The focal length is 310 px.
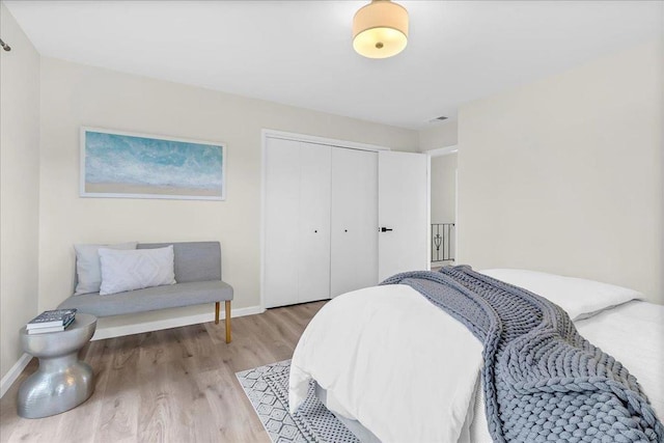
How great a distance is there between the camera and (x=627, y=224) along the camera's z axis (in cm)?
222

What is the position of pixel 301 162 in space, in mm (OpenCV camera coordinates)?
(-368, -711, 3758)

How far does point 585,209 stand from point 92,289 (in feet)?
12.9

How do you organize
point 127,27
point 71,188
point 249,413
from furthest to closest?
point 71,188
point 127,27
point 249,413

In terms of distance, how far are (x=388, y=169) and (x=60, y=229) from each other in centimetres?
354

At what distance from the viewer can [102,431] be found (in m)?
1.59

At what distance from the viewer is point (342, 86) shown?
3045 millimetres

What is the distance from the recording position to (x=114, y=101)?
2758mm

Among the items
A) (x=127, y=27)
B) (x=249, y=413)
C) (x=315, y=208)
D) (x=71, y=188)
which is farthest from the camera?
(x=315, y=208)

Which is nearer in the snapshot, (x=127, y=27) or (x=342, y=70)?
(x=127, y=27)

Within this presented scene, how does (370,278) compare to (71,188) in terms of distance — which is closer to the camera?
(71,188)

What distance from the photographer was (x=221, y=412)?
1751 millimetres

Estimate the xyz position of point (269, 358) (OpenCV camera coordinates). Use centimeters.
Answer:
(-48, 106, 241)

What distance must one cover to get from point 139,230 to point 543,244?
3.61 m

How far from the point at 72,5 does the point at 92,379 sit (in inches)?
90.3

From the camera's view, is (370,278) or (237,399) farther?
(370,278)

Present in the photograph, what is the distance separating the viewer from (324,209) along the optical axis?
3.94m

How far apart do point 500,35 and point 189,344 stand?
3352 millimetres

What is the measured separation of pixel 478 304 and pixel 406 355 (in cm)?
36

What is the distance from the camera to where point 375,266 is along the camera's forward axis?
172 inches

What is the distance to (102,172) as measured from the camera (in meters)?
2.69

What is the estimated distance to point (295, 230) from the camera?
373cm

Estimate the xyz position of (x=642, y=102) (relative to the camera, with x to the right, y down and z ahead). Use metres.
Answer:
(2.17, -0.83, 2.18)
